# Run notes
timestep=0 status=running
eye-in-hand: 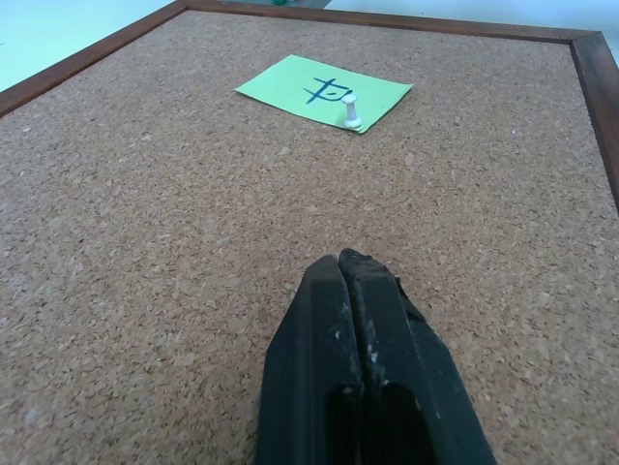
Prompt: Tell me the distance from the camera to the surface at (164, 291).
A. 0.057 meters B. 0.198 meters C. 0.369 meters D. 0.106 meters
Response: D

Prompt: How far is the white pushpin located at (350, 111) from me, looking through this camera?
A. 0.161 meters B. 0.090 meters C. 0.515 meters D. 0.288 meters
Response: A

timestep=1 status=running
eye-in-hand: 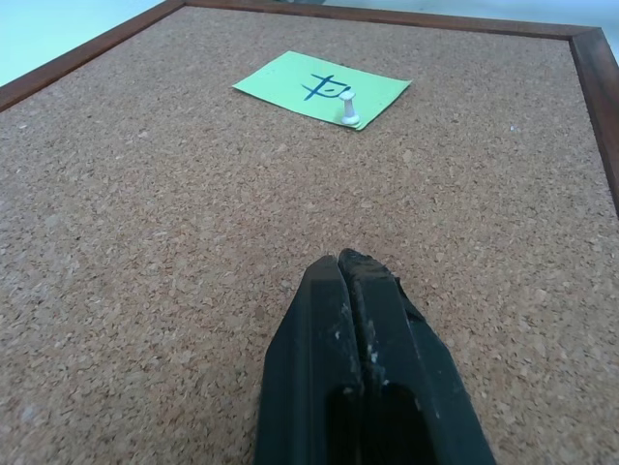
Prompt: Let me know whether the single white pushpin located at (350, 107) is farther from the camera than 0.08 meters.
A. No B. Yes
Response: B

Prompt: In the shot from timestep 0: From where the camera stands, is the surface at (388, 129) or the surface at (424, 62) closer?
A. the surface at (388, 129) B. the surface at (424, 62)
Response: A

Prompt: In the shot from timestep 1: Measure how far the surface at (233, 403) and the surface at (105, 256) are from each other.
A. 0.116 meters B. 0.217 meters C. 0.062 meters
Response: C

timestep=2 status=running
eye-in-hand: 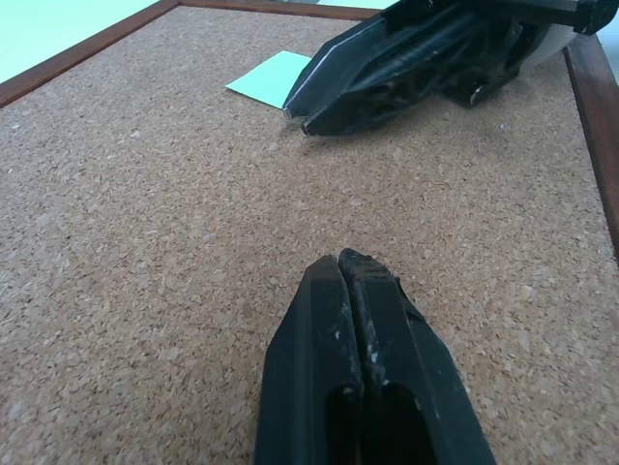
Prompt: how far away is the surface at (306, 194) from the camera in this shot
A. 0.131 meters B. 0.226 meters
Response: A

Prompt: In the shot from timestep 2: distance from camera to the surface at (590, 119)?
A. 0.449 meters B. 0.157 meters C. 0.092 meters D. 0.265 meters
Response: B

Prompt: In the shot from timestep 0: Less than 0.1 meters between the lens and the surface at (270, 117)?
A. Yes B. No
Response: B

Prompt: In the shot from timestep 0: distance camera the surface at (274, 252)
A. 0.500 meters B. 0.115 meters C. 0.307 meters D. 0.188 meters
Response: B

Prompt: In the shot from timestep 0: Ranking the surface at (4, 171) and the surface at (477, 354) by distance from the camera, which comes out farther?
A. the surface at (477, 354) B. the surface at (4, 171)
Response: B

